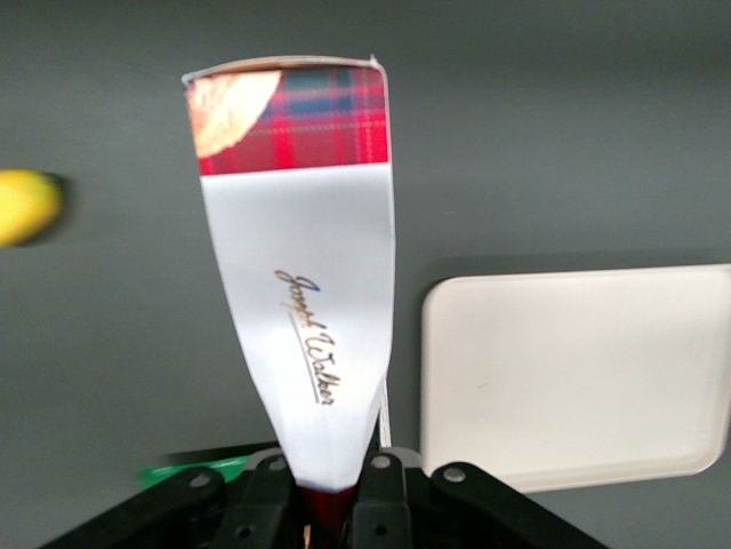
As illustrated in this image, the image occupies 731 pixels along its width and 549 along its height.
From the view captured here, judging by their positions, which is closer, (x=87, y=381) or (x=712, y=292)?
(x=87, y=381)

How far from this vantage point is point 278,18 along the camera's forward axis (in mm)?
385

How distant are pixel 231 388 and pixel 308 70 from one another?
0.426 meters

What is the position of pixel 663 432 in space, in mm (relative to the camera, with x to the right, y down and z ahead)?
(355, 184, 531)

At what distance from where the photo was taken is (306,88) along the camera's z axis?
0.084m

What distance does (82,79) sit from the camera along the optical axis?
378mm

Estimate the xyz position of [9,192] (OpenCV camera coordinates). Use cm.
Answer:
(-29.1, -7.1, 35.7)

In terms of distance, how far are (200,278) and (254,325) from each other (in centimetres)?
35.9

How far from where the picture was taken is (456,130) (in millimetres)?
424

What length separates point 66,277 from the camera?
414 mm

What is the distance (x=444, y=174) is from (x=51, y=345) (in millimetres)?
418

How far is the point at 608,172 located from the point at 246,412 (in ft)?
1.478

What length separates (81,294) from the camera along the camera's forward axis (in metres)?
0.419

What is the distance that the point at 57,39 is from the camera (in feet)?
1.210

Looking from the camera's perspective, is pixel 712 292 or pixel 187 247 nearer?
pixel 187 247

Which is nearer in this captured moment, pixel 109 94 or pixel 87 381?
pixel 109 94

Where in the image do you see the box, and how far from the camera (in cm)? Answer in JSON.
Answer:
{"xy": [303, 286], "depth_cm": 9.5}

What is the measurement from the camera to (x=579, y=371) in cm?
49.7
